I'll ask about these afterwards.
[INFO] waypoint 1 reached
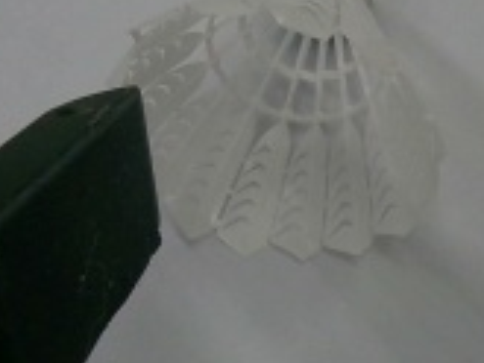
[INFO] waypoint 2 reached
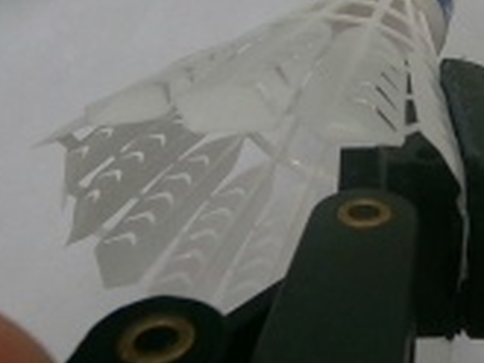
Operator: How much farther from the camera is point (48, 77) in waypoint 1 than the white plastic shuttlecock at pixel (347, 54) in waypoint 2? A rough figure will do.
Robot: 7 cm
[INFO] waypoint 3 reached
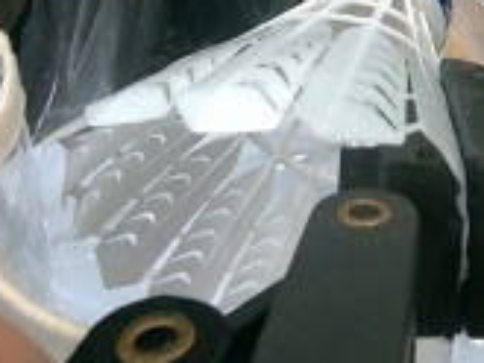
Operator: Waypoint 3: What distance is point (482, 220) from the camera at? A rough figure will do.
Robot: roughly 8 cm
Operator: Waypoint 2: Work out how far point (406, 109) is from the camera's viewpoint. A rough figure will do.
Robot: roughly 10 cm
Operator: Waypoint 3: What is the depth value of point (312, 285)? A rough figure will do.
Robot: roughly 7 cm
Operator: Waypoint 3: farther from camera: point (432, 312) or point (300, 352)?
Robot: point (432, 312)
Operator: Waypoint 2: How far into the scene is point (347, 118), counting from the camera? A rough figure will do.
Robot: roughly 10 cm
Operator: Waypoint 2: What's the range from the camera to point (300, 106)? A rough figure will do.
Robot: roughly 10 cm
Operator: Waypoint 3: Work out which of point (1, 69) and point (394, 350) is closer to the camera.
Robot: point (394, 350)
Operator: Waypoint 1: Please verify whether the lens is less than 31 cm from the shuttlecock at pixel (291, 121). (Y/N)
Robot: Y
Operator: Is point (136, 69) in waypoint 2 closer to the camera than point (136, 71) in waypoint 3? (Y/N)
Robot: Y
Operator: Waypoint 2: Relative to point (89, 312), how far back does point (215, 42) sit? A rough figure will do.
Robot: roughly 3 cm
